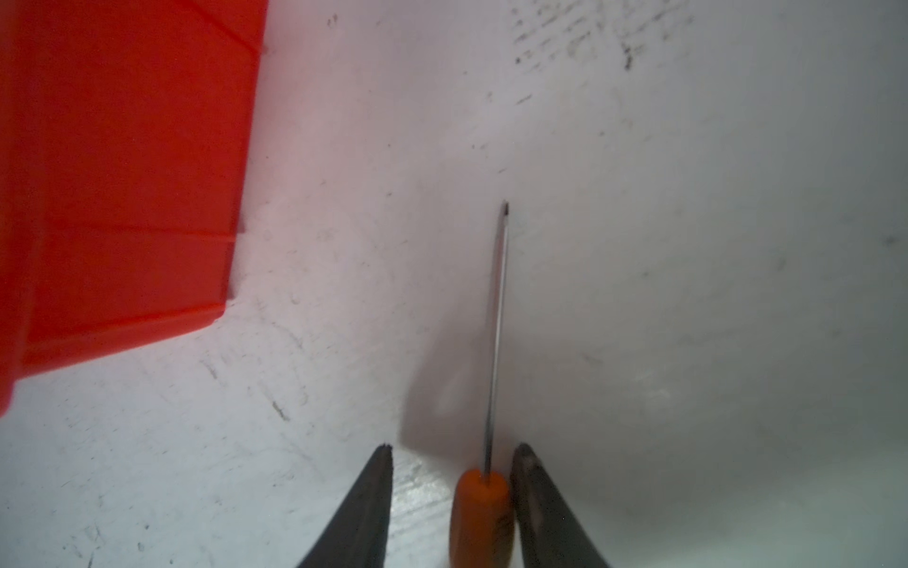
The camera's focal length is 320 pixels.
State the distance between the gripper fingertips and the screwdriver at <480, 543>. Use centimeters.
That's about 1.9 cm.
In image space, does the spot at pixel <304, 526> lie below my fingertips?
Yes.
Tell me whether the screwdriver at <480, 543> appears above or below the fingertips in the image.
In the image, the screwdriver at <480, 543> is below the fingertips.
